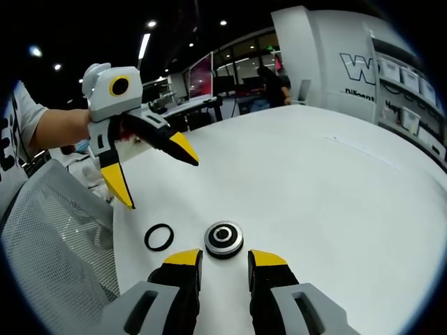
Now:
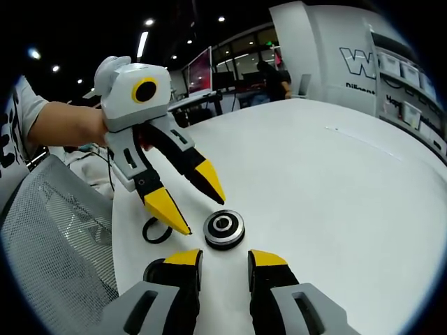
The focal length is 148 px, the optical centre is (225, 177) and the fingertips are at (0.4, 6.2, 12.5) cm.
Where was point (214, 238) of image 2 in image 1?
[215, 248]
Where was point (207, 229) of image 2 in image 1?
[208, 239]
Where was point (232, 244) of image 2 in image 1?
[232, 253]
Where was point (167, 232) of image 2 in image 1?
[169, 241]
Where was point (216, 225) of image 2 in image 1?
[217, 235]
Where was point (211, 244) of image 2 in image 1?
[211, 253]
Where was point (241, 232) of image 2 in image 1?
[240, 243]
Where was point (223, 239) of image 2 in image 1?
[223, 249]
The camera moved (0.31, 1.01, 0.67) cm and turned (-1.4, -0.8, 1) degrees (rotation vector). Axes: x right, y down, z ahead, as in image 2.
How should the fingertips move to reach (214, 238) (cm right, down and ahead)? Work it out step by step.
Match in image 1: (215, 248)
Lens distortion: small
Corrected for the turn = (215, 248) rotated by (1.4, 0.8, -1) degrees = (218, 244)
Parallax in y = 244 - 238 = 6 px, too small to triangulate
Depth ≈ 13.3 cm
Right of the camera ≈ -1.0 cm
Down from the camera ≈ 5.8 cm
Offset = (right, down, depth) - fingertips = (-1.0, 5.8, 13.3) - (0.4, 6.2, 12.5) = (-1.4, -0.4, 0.8) cm
Between the fingers? maybe
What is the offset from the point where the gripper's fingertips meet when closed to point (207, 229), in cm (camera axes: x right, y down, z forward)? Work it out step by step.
Match in image 1: (208, 239)
Lens distortion: small
Corrected for the turn = (208, 239) rotated by (1.4, 0.8, -1) degrees = (211, 235)
Parallax in y = 235 - 229 = 6 px, too small to triangulate
Depth ≈ 14.3 cm
Right of the camera ≈ -1.8 cm
Down from the camera ≈ 5.2 cm
Offset = (right, down, depth) - fingertips = (-1.8, 5.2, 14.3) - (0.4, 6.2, 12.5) = (-2.2, -1.0, 1.8) cm
Between the fingers? no
